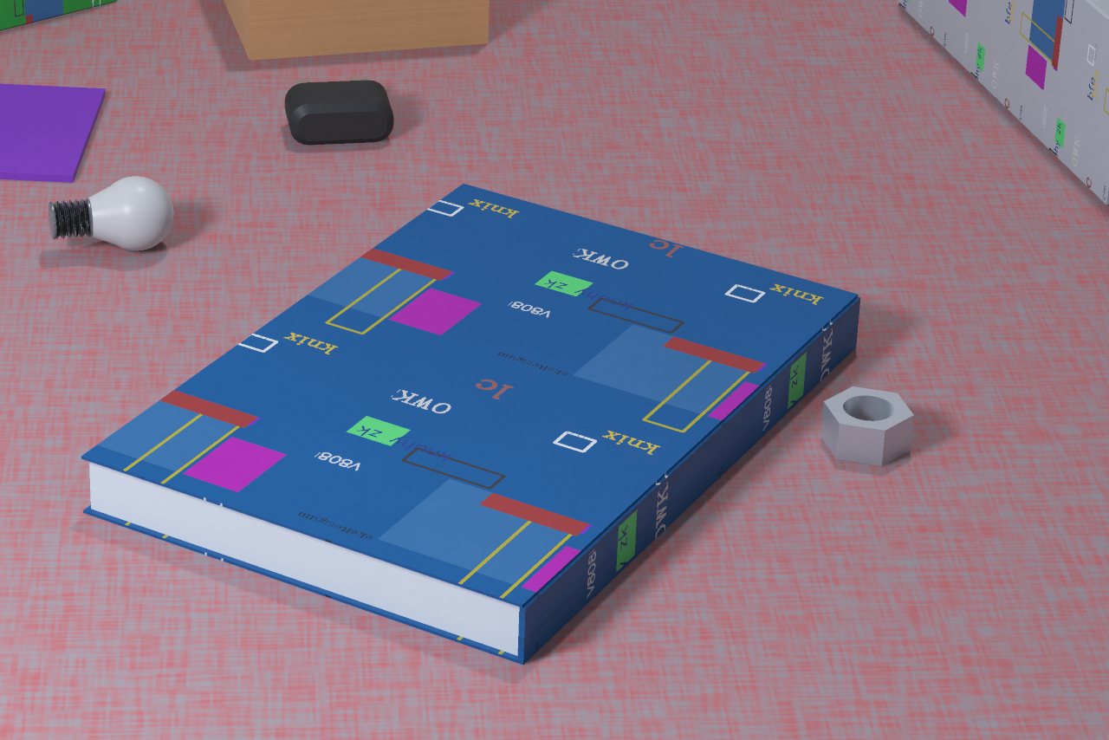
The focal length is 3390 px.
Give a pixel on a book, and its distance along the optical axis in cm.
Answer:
[476, 418], 107.0 cm

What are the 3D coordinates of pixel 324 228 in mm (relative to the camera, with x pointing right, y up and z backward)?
(-83, 51, -1228)

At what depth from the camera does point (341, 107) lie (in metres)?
1.282

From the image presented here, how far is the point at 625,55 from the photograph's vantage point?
4.506 feet

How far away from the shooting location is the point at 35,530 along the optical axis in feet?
3.413

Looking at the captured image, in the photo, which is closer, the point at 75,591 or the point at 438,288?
the point at 75,591

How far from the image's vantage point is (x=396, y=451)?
1.050 metres

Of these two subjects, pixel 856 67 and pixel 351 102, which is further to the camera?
pixel 856 67

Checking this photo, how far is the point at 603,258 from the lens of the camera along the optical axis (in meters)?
1.169

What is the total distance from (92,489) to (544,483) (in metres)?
0.140

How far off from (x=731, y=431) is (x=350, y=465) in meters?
0.126

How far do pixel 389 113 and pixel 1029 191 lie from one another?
0.244m

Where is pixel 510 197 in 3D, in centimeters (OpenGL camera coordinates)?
(-1.6, 6.2, -120.9)

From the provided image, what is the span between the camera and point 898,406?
1099 mm

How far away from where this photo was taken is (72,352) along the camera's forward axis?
1.140 m

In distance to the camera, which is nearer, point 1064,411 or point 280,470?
point 280,470

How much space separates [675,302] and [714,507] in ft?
0.332

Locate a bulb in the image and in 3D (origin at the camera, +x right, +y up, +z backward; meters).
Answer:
(117, 215), at (-0.154, 0.054, -1.191)

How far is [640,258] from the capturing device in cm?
117.0
